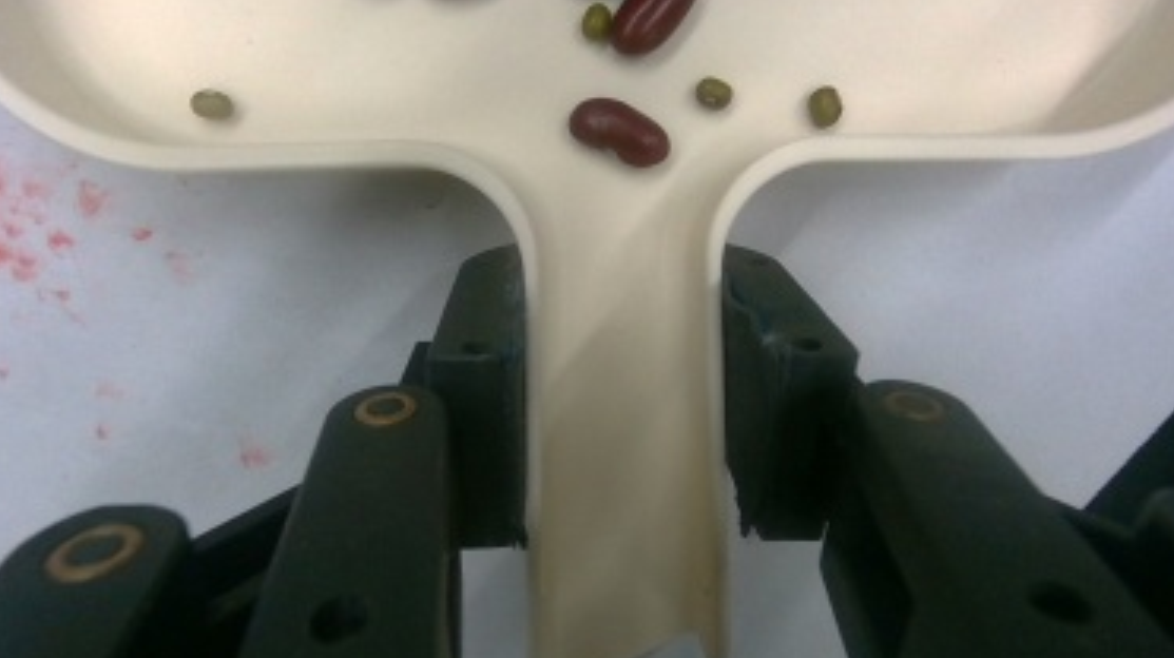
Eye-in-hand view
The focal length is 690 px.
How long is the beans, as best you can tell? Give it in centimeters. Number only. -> 1.4
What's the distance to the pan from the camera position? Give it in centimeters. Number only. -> 9.7
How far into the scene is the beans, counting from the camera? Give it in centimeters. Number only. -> 9.3
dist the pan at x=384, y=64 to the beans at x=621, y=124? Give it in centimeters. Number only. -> 3.5
